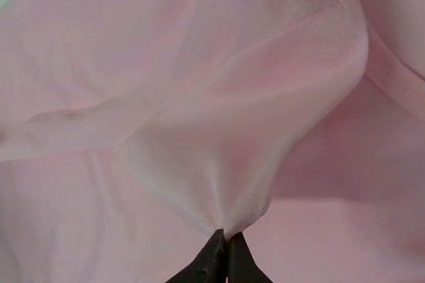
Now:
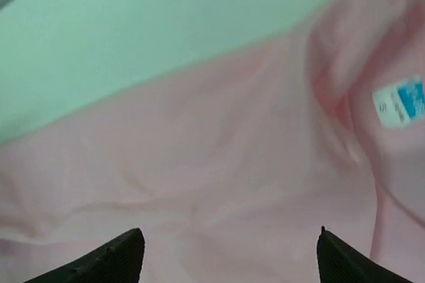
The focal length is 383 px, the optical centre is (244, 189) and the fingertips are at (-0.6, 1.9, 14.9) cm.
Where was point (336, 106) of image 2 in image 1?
out of view
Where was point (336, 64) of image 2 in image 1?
out of view
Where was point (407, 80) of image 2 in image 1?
out of view
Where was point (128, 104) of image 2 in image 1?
out of view
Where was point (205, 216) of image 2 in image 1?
[157, 108]
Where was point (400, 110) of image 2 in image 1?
out of view
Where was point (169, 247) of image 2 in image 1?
[121, 155]
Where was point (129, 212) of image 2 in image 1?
[82, 118]
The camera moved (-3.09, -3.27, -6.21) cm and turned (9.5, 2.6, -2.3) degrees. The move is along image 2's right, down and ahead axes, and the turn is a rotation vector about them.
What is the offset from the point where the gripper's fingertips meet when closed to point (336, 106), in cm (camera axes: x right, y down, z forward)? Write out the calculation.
Match in image 1: out of view, so can't triangulate
Estimated depth ~ 25.1 cm
Right of the camera = (x - centre x) * depth / focal length = (336 - 244) * 25.1 / 383 = 6.0 cm
Down from the camera = (y - centre y) * depth / focal length = (106 - 189) * 25.1 / 383 = -5.4 cm
From the fingertips = (right, down, depth) - fingertips = (6.0, -5.4, 25.1) - (-0.6, 1.9, 14.9) = (6.6, -7.3, 10.2) cm
Would closing now pinch that exact spot? no
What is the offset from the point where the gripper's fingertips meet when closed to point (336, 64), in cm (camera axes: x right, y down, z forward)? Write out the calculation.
Match in image 1: out of view, so can't triangulate
Estimated depth ~ 24.8 cm
Right of the camera = (x - centre x) * depth / focal length = (336 - 244) * 24.8 / 383 = 6.0 cm
Down from the camera = (y - centre y) * depth / focal length = (64 - 189) * 24.8 / 383 = -8.1 cm
From the fingertips = (right, down, depth) - fingertips = (6.0, -8.1, 24.8) - (-0.6, 1.9, 14.9) = (6.6, -10.0, 9.9) cm
Would closing now pinch that exact spot? no
